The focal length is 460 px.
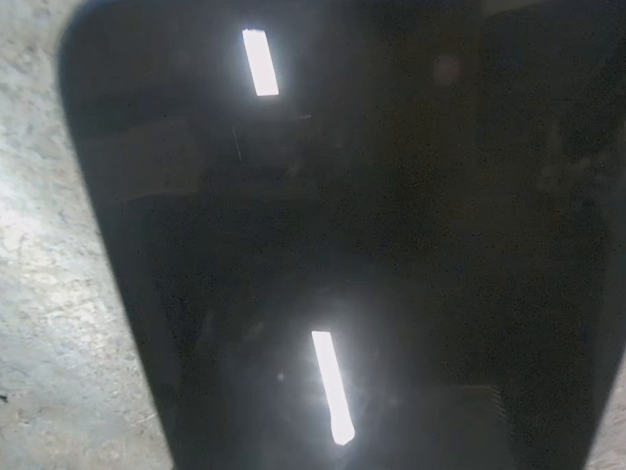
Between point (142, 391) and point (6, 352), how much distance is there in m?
0.035

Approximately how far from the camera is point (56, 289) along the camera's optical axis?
120mm

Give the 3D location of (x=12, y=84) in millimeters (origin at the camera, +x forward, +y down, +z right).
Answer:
(94, -26, -53)

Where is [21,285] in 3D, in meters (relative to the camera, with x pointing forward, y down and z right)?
(0.117, 0.011, -0.065)

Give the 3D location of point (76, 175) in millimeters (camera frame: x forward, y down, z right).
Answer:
(106, -12, -48)

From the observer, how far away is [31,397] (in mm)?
138

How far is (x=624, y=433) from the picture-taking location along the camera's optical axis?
0.259 m

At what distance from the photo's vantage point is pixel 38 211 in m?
0.108

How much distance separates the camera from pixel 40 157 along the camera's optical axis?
0.335ft

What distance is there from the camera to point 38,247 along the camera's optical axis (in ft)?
0.371

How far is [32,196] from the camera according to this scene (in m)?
0.106

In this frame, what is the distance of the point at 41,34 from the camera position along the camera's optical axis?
0.090 metres

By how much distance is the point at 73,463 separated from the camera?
0.157 m
